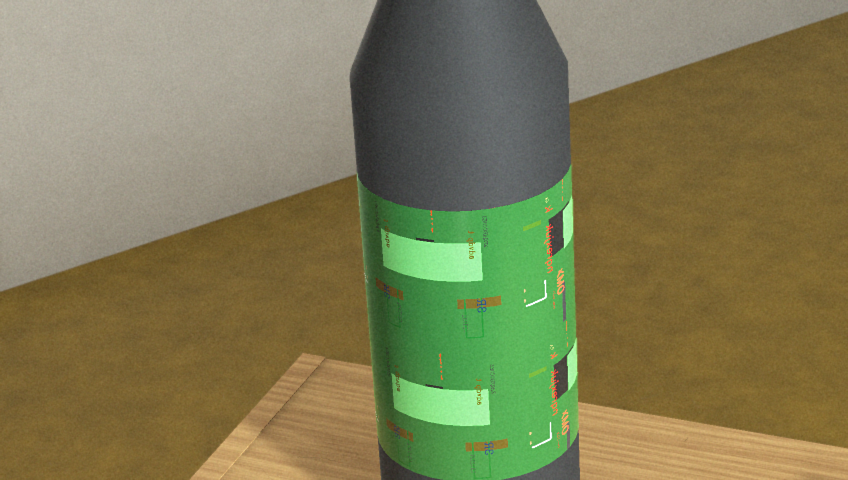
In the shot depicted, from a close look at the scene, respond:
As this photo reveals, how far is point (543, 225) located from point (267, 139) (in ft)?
11.460

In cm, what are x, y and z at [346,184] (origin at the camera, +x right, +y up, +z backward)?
(-15.2, 10.9, -434.7)

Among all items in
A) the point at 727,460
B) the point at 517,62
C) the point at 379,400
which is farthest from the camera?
the point at 727,460

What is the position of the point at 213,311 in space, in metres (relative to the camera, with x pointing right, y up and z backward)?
(-0.372, -0.126, -3.924)

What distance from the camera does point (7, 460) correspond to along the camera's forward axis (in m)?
3.530

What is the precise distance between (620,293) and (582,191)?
41.1cm

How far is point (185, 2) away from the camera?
4.028m

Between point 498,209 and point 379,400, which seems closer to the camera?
point 498,209

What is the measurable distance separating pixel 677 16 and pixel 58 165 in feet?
4.685

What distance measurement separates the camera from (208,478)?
0.887 metres

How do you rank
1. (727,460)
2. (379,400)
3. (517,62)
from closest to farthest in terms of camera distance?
(517,62) → (379,400) → (727,460)

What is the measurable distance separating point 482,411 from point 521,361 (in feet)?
0.076

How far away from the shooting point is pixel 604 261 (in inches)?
157.72

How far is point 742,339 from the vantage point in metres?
3.734

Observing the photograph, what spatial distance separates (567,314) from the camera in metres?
0.796

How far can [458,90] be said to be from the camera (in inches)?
28.95

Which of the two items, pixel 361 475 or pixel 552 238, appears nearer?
pixel 552 238

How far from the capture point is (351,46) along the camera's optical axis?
426.8 centimetres

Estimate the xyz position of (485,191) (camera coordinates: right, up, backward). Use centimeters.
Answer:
(2.1, 1.6, -75.0)

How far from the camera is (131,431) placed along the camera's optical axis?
141.18 inches

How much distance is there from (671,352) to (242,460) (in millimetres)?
2855

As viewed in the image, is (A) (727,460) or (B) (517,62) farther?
(A) (727,460)

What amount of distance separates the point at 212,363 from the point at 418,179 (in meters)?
3.042
